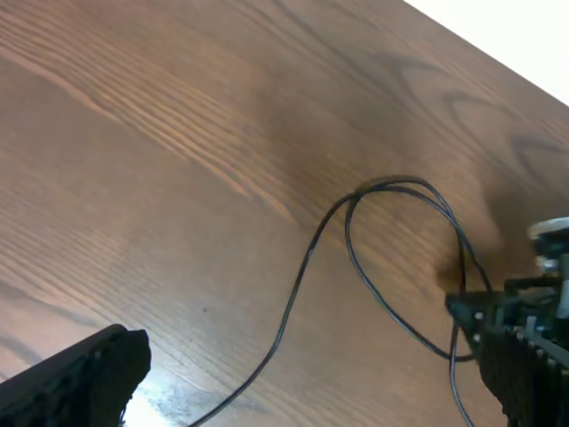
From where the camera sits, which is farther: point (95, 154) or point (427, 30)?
point (427, 30)

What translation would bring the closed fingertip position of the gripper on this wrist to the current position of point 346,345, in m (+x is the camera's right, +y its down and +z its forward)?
(0.061, 0.109, 0.317)

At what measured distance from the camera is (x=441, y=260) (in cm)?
44.5

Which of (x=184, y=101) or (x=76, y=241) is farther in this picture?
(x=184, y=101)

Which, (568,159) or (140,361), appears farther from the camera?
(568,159)

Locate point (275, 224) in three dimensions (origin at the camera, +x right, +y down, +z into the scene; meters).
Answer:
(-0.009, 0.013, 0.430)

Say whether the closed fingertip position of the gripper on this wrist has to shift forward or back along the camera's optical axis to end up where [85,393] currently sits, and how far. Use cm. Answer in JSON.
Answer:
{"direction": "back", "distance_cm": 2.1}

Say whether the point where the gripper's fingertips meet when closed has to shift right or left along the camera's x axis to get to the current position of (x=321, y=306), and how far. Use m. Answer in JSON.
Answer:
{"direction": "right", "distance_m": 0.034}

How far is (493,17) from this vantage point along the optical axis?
1.533 ft

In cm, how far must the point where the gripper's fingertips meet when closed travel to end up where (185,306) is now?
33.1

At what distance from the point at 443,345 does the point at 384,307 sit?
8.3cm

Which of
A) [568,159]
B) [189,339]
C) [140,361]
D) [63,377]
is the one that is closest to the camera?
[63,377]

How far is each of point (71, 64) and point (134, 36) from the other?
0.075 m

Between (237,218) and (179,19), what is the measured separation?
0.827 ft

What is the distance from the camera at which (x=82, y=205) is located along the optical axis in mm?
411

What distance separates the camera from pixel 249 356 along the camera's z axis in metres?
0.399

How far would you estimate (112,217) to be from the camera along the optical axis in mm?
412

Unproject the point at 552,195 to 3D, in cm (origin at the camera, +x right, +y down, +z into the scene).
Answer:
(35.8, -2.4, 48.2)

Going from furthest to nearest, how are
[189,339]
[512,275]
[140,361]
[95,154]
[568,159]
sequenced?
[568,159] > [512,275] > [95,154] > [189,339] > [140,361]

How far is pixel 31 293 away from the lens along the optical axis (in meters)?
0.389

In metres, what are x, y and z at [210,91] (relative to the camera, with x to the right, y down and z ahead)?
(-0.085, -0.141, 0.454)

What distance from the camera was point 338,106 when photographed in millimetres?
470

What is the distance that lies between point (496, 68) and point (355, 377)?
0.452m

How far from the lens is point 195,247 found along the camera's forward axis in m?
0.415

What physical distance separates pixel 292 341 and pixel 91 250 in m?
0.223

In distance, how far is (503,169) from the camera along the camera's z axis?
1.577ft

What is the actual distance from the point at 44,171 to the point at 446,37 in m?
0.519
